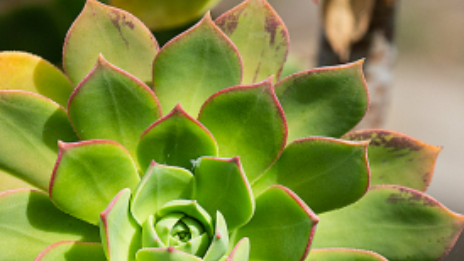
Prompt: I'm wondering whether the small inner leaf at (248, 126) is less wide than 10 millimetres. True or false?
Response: false

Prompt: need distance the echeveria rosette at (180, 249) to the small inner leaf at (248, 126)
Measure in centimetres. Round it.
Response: They're about 4 centimetres apart.

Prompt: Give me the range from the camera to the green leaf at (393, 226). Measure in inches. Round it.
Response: It's about 11 inches away.

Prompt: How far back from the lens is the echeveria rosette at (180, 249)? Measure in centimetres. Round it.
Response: The depth is 29 centimetres.

